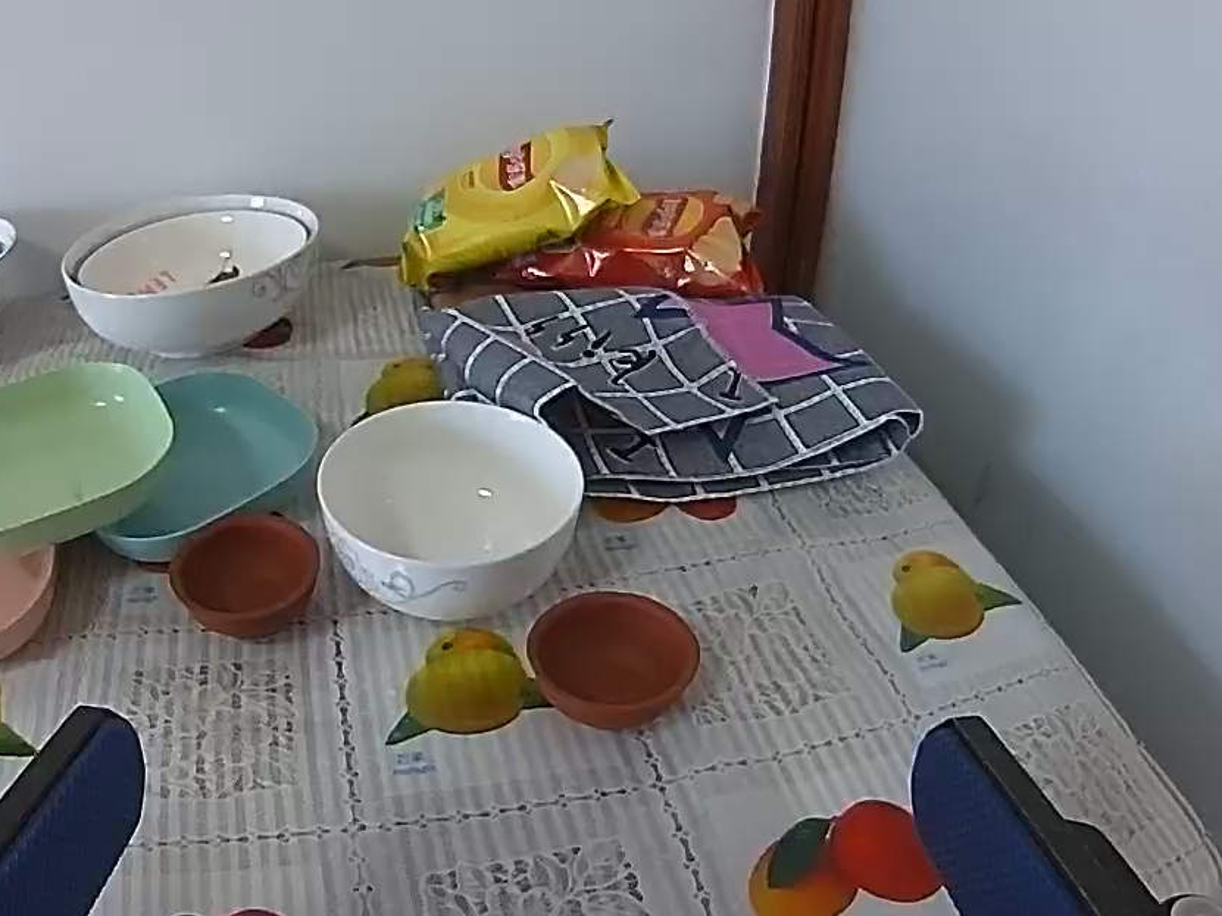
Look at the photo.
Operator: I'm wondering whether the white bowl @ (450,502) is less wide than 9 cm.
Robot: nope
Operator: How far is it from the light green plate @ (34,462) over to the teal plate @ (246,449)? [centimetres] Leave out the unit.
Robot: 12.8
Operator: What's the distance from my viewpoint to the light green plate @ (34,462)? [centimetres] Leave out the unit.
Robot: 45.7
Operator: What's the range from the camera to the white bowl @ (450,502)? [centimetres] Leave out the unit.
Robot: 45.6
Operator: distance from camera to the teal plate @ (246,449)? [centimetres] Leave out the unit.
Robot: 52.1
